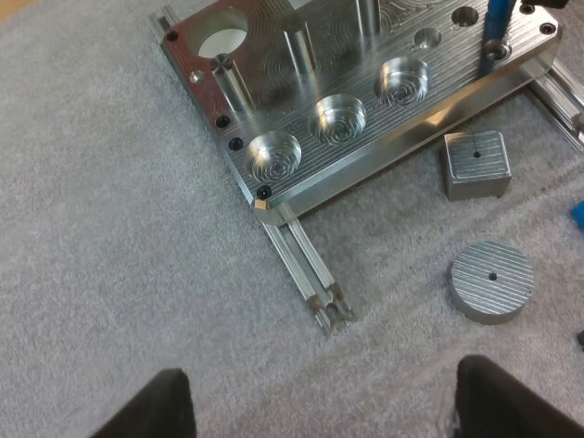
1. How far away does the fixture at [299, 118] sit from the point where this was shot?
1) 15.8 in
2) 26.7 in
1) 15.8 in
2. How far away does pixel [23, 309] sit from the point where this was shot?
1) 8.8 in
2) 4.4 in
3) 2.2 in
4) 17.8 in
4) 17.8 in
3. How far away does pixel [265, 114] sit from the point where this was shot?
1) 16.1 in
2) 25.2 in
1) 16.1 in
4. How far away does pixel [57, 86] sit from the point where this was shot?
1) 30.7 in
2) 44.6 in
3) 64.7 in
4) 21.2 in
4) 21.2 in
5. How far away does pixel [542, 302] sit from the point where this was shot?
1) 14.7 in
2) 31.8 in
1) 14.7 in
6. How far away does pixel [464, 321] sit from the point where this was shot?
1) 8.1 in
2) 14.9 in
2) 14.9 in
